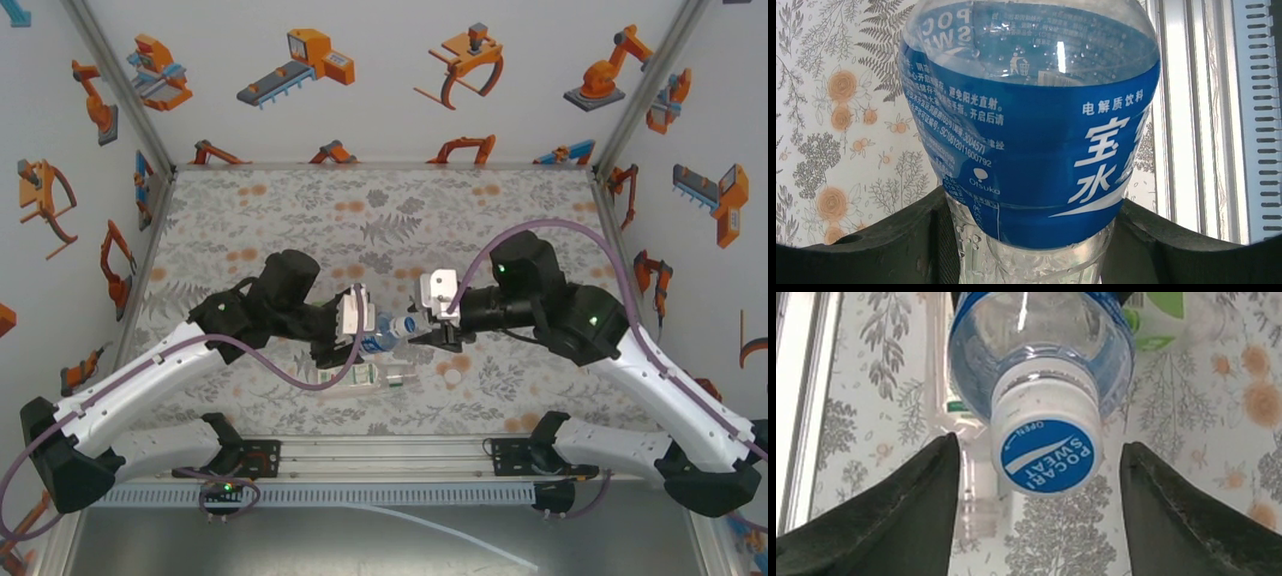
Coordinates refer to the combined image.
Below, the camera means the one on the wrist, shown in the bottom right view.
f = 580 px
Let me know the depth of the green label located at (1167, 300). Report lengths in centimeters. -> 46.3
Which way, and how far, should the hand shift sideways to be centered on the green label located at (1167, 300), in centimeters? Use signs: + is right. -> +9.9
